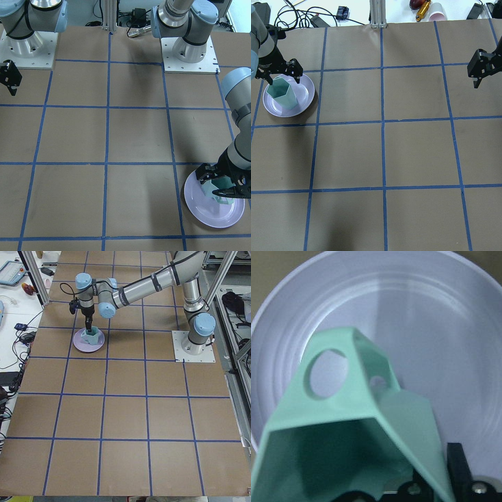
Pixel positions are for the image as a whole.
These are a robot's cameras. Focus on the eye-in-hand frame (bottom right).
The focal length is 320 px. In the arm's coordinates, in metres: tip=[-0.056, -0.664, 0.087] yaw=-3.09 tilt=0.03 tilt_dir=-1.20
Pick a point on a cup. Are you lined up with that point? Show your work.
Cup: pixel (356, 410)
Spot straight below the gripper: (437, 462)
Error right in the image ≈ -0.035 m
Error up in the image ≈ 0.035 m
Image right, in the arm's axes = (cos(yaw), sin(yaw)) = (cos(-3.09), sin(-3.09)) = (-0.999, -0.052)
Image up, in the arm's axes = (-sin(yaw), cos(yaw)) = (0.052, -0.999)
Move = error right * image right + error up * image up = -0.035 * (-0.999, -0.052) + 0.035 * (0.052, -0.999) = (0.037, -0.033) m
New position = tip + move = (-0.056, -0.664) + (0.037, -0.033) = (-0.019, -0.697) m
Distance to move = sqrt(0.037^2 + (-0.033)^2) = 0.050 m
Lined up (within 0.02 m)? 0.050 >= 0.02, so no
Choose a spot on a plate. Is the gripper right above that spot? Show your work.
Plate: pixel (466, 334)
Spot straight below the gripper: (437, 462)
Error right in the image ≈ 0.025 m
Error up in the image ≈ 0.062 m
Image right, in the arm's axes = (cos(yaw), sin(yaw)) = (cos(-3.09), sin(-3.09)) = (-0.999, -0.052)
Image up, in the arm's axes = (-sin(yaw), cos(yaw)) = (0.052, -0.999)
Move = error right * image right + error up * image up = 0.025 * (-0.999, -0.052) + 0.062 * (0.052, -0.999) = (-0.022, -0.063) m
New position = tip + move = (-0.056, -0.664) + (-0.022, -0.063) = (-0.078, -0.727) m
Distance to move = sqrt((-0.022)^2 + (-0.063)^2) = 0.067 m
Lined up (within 0.02 m)? 0.067 >= 0.02, so no
